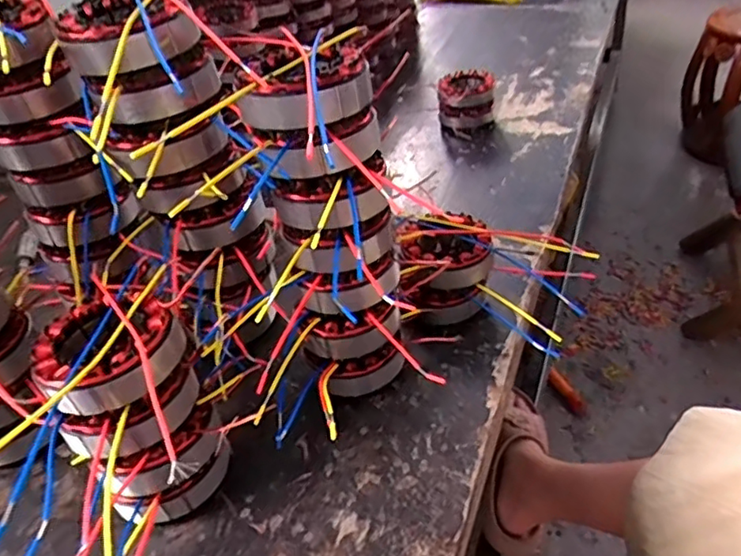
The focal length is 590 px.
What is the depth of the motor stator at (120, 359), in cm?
38.1
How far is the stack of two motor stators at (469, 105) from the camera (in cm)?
90.4
